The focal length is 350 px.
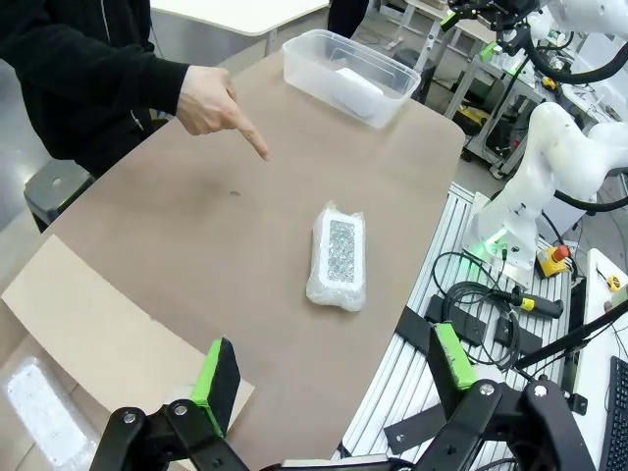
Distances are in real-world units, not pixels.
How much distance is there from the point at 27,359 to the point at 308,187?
1.869 feet

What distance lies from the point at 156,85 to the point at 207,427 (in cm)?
47.2

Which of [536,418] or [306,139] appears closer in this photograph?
[536,418]

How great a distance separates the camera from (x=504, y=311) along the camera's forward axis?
79.8 centimetres

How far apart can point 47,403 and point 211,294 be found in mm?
297

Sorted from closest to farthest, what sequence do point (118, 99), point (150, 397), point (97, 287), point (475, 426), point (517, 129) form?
point (475, 426) → point (150, 397) → point (97, 287) → point (118, 99) → point (517, 129)

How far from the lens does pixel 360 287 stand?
0.531 m

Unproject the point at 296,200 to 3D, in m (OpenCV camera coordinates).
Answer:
(-0.044, -0.094, 0.656)

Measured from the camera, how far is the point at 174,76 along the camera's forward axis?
1.365 feet

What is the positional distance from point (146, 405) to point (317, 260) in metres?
0.323

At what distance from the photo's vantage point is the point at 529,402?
8.5cm

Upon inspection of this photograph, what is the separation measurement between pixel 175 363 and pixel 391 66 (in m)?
0.870

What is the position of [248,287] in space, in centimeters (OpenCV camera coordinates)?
(-11.2, 5.8, 54.5)

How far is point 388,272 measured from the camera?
624mm

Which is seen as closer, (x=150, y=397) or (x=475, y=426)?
(x=475, y=426)

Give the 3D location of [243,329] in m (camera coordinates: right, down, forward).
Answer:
(-0.113, 0.116, 0.509)

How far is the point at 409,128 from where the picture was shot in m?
0.878

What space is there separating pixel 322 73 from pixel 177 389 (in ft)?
2.397

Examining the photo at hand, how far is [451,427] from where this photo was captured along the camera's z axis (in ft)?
0.260

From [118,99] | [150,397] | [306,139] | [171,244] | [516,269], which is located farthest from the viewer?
[516,269]

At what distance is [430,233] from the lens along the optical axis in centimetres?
70.1

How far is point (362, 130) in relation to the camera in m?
0.819

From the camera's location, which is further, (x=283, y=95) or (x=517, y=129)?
(x=517, y=129)
